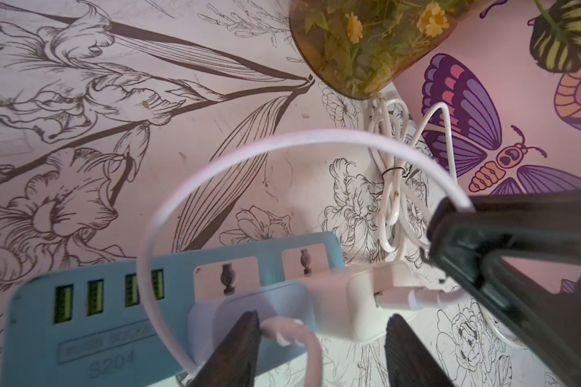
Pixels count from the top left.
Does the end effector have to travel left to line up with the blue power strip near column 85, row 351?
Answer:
Yep
